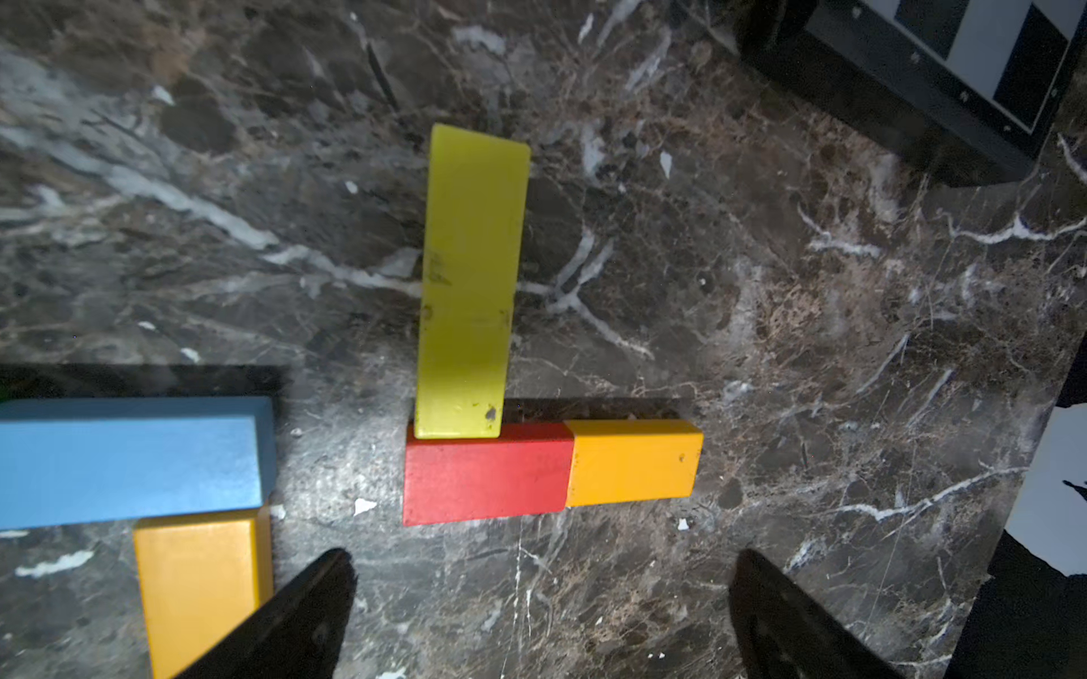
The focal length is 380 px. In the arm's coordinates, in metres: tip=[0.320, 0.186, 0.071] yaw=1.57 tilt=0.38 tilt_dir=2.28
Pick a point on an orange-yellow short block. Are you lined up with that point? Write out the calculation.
Orange-yellow short block: at (631, 462)
Spot straight below the gripper: (503, 466)
Offset right in the picture ≈ 0.054 m
Offset up in the picture ≈ -0.007 m
Picture right, in the arm's axes = (cos(yaw), sin(yaw)) = (cos(1.57), sin(1.57)) = (0.001, 1.000)
Picture up, in the arm's axes = (-sin(yaw), cos(yaw)) = (-1.000, 0.001)
Move = offset right * picture right + offset up * picture up = 0.054 * (0.001, 1.000) + (-0.007) * (-1.000, 0.001) = (0.007, 0.054) m
Target = tip + move = (0.320, 0.186) + (0.007, 0.054) = (0.327, 0.240) m
Distance to move = sqrt(0.007^2 + 0.054^2) = 0.054 m
Lined up (within 0.02 m)? 0.054 >= 0.02, so no
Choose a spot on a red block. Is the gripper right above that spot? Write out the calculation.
Red block: at (488, 472)
Spot straight below the gripper: (503, 466)
Offset right in the picture ≈ -0.005 m
Offset up in the picture ≈ -0.001 m
Picture right, in the arm's axes = (cos(yaw), sin(yaw)) = (cos(1.57), sin(1.57)) = (0.001, 1.000)
Picture up, in the arm's axes = (-sin(yaw), cos(yaw)) = (-1.000, 0.001)
Move = offset right * picture right + offset up * picture up = -0.005 * (0.001, 1.000) + (-0.001) * (-1.000, 0.001) = (0.001, -0.005) m
Target = tip + move = (0.320, 0.186) + (0.001, -0.005) = (0.321, 0.181) m
Distance to move = sqrt(0.001^2 + (-0.005)^2) = 0.005 m
Lined up (within 0.02 m)? 0.005 < 0.02, so yes
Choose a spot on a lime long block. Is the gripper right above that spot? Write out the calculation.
Lime long block: at (470, 280)
Spot straight below the gripper: (503, 466)
Offset right in the picture ≈ -0.009 m
Offset up in the picture ≈ 0.063 m
Picture right, in the arm's axes = (cos(yaw), sin(yaw)) = (cos(1.57), sin(1.57)) = (0.001, 1.000)
Picture up, in the arm's axes = (-sin(yaw), cos(yaw)) = (-1.000, 0.001)
Move = offset right * picture right + offset up * picture up = -0.009 * (0.001, 1.000) + 0.063 * (-1.000, 0.001) = (-0.063, -0.009) m
Target = tip + move = (0.320, 0.186) + (-0.063, -0.009) = (0.257, 0.177) m
Distance to move = sqrt((-0.063)^2 + (-0.009)^2) = 0.064 m
Lined up (within 0.02 m)? 0.064 >= 0.02, so no
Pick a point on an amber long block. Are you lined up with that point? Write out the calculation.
Amber long block: at (201, 587)
Spot straight below the gripper: (503, 466)
Offset right in the picture ≈ -0.095 m
Offset up in the picture ≈ -0.023 m
Picture right, in the arm's axes = (cos(yaw), sin(yaw)) = (cos(1.57), sin(1.57)) = (0.001, 1.000)
Picture up, in the arm's axes = (-sin(yaw), cos(yaw)) = (-1.000, 0.001)
Move = offset right * picture right + offset up * picture up = -0.095 * (0.001, 1.000) + (-0.023) * (-1.000, 0.001) = (0.023, -0.095) m
Target = tip + move = (0.320, 0.186) + (0.023, -0.095) = (0.343, 0.091) m
Distance to move = sqrt(0.023^2 + (-0.095)^2) = 0.098 m
Lined up (within 0.02 m)? 0.098 >= 0.02, so no
